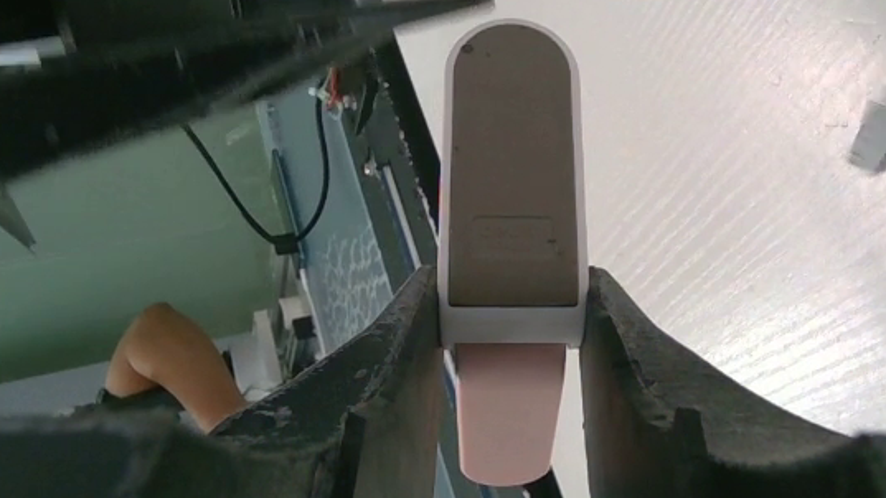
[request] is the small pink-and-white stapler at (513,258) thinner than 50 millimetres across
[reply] yes
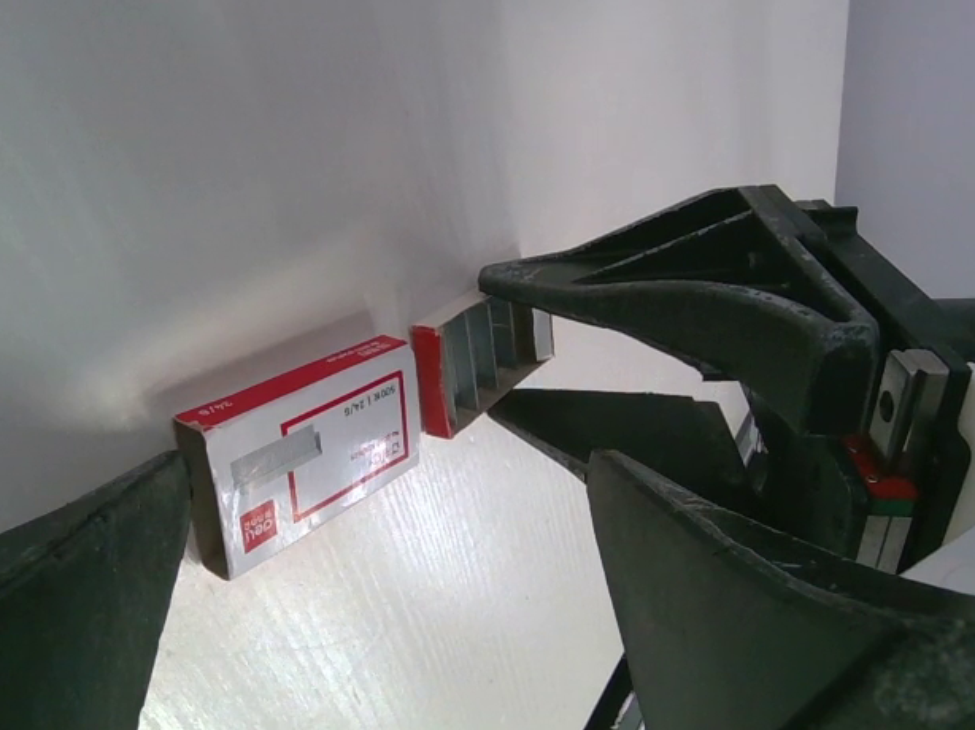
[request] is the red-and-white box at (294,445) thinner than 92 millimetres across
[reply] yes
